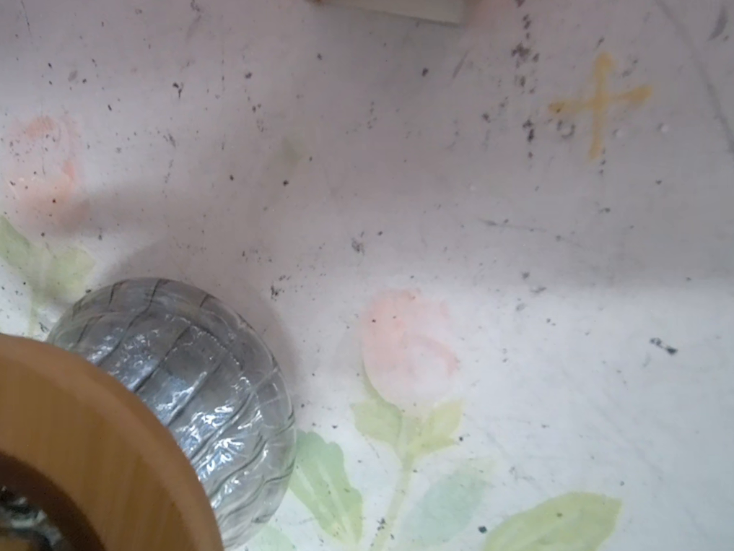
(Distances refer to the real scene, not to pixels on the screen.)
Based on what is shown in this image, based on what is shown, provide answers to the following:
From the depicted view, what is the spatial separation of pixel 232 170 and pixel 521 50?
0.099m

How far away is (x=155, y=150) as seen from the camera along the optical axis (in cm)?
18.2

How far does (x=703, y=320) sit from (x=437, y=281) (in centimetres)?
8.1

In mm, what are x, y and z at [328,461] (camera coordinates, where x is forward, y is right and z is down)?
(194, -17, 72)

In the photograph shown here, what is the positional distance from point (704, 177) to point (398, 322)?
97 millimetres

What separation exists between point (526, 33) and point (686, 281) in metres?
0.088

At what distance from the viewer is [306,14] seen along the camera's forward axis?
0.177 meters

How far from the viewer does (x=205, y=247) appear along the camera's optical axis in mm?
186

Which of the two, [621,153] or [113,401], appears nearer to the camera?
[113,401]

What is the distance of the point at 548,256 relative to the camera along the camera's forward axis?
18.4 cm

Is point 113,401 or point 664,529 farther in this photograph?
point 664,529

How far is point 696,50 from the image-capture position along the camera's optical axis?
178 mm

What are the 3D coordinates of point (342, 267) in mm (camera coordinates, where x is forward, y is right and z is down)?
(186, -11, -2)

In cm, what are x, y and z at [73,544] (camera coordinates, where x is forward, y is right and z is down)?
(8.1, -5.8, 5.0)

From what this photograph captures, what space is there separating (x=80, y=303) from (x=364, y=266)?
0.353ft

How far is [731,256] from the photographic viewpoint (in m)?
0.184

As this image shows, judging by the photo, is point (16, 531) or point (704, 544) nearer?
point (16, 531)

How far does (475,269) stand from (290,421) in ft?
0.269

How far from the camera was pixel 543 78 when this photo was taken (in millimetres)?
179

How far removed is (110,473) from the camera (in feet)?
0.260

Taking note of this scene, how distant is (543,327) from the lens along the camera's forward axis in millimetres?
187
